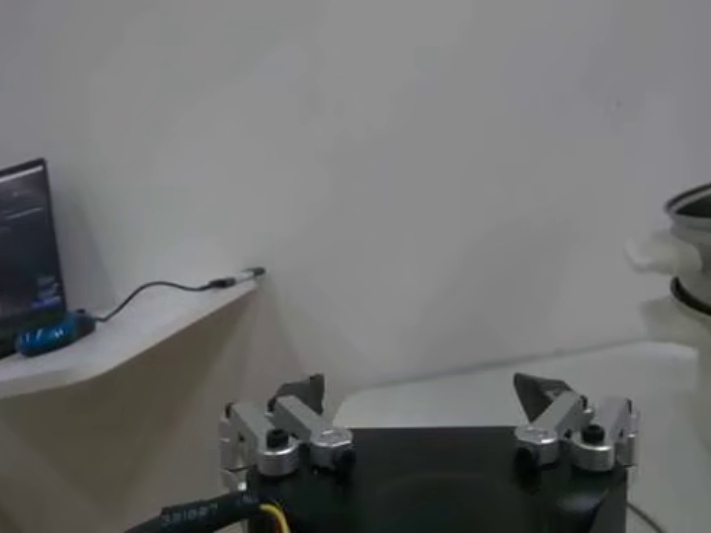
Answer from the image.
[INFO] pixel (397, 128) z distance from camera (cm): 66.6
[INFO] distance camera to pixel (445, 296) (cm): 69.7
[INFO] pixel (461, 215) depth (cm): 66.9
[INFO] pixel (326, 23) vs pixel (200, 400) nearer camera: pixel (326, 23)
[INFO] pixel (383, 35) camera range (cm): 64.6
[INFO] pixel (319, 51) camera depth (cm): 67.0
